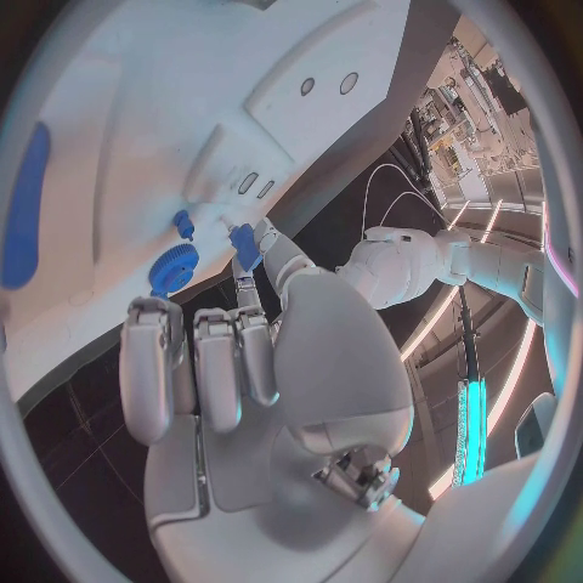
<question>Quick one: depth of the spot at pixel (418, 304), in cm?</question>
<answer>Approximately 108.9 centimeters.</answer>
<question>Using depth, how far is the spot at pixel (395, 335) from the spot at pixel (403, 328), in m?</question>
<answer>Somewhere around 0.098 meters.</answer>
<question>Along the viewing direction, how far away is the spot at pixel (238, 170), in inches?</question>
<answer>4.7 inches.</answer>
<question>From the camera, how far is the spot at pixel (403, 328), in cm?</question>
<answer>Its depth is about 110.4 centimeters.</answer>
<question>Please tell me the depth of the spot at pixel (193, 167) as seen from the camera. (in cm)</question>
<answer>The depth is 9.1 centimeters.</answer>
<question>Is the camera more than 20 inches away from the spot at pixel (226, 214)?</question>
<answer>No</answer>
